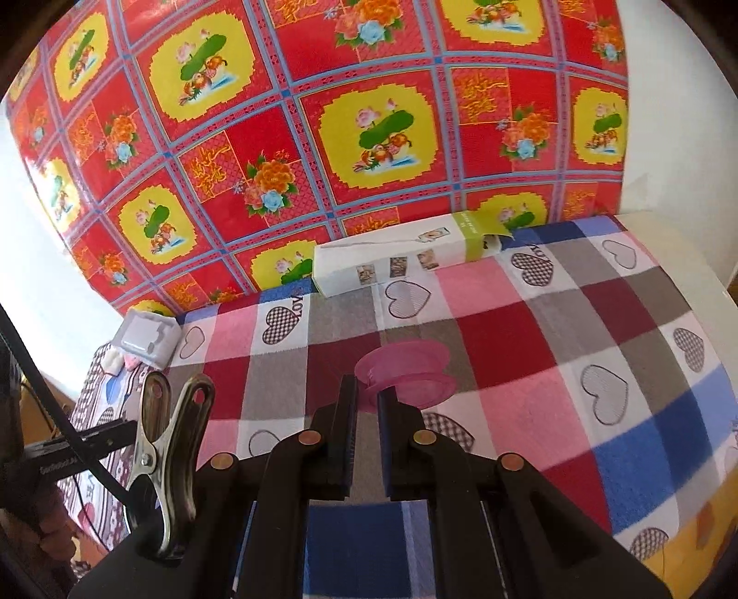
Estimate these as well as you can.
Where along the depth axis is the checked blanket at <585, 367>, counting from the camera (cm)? 18.7
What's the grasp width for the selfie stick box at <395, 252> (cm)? 6.0
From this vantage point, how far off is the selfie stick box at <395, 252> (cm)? 30.1
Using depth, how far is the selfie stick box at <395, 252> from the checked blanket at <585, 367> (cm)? 22.2
